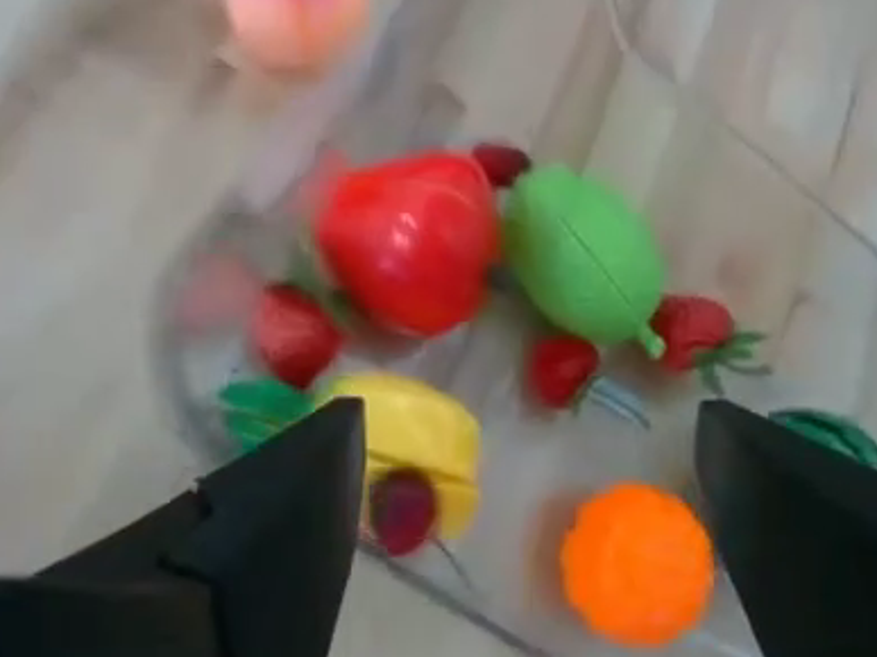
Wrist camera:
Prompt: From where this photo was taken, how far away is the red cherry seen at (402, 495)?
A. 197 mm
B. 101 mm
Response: A. 197 mm

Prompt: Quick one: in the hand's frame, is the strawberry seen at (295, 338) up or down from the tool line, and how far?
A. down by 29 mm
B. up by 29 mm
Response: A. down by 29 mm

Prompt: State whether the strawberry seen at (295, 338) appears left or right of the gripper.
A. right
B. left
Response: B. left

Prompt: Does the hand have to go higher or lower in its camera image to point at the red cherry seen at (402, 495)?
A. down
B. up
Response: A. down

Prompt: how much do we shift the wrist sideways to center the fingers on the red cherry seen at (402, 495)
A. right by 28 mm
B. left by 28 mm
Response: B. left by 28 mm

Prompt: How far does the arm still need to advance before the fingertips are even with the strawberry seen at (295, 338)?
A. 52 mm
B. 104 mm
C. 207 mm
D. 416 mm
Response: B. 104 mm

